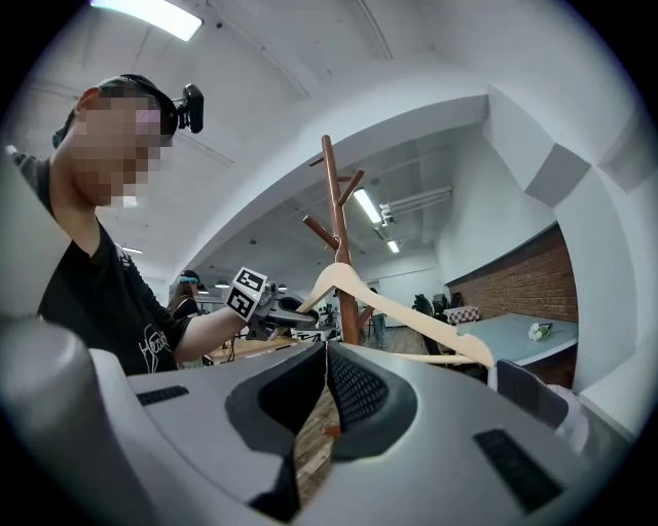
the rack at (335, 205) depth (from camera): 0.37 m.
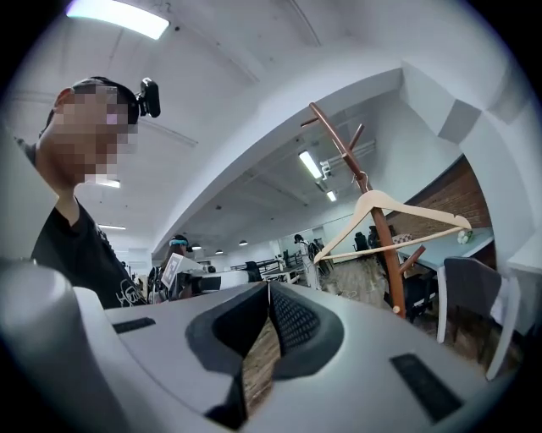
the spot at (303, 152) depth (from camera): 2.29 m.
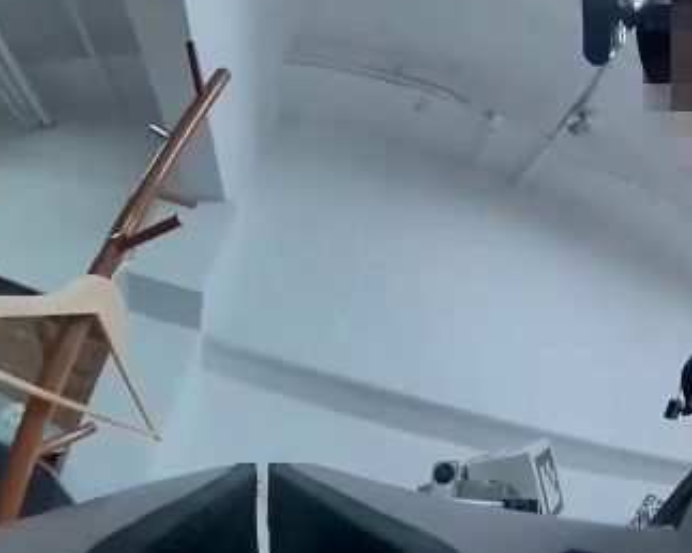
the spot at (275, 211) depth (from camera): 1.81 m.
